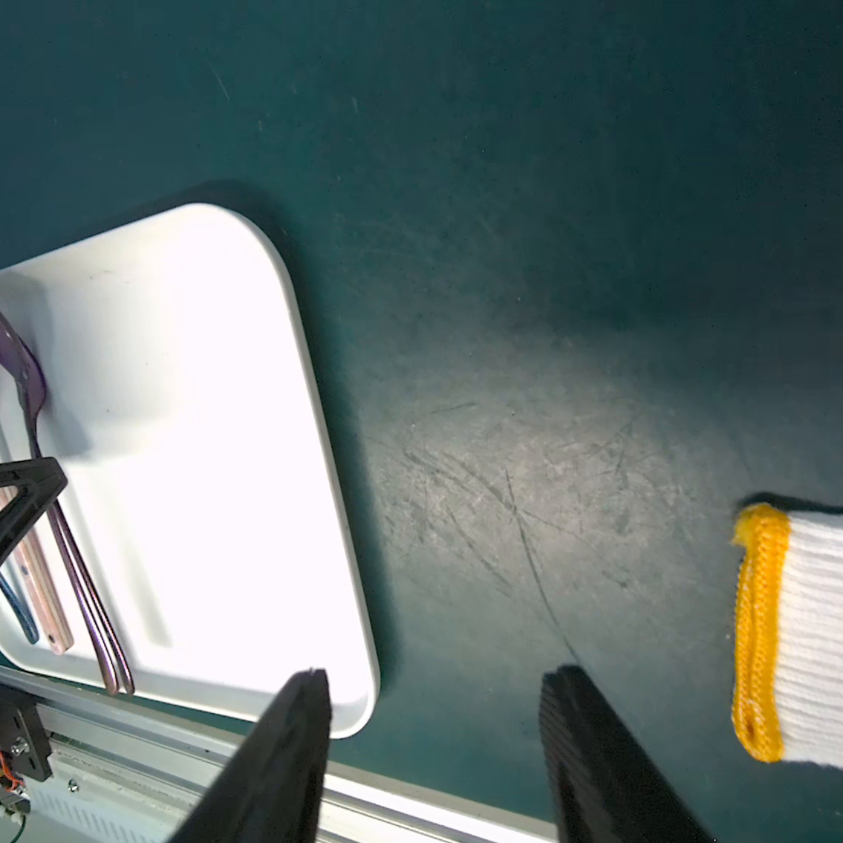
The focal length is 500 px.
<question>The yellow cuff at [760, 530] is the target. How far do I shift sideways and vertically to align?</question>
<answer>Right 92 millimetres; up 0 millimetres</answer>
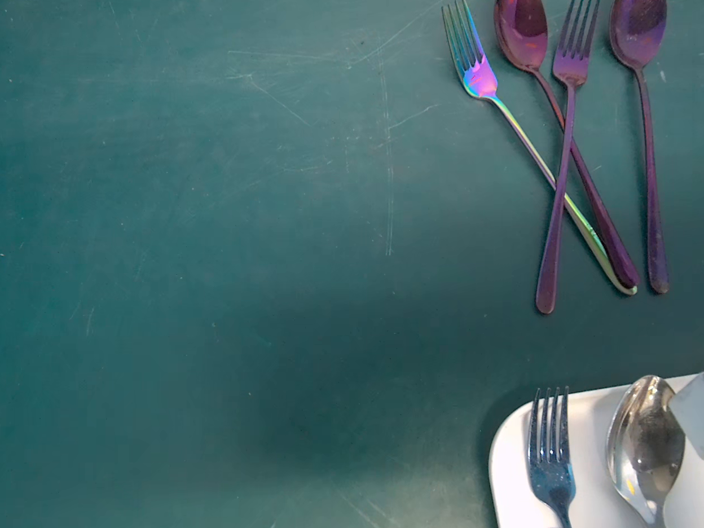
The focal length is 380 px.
<question>The purple fork at [576, 40] is the target. How far do I shift sideways and vertically to align?</question>
<answer>Right 150 millimetres; up 123 millimetres</answer>
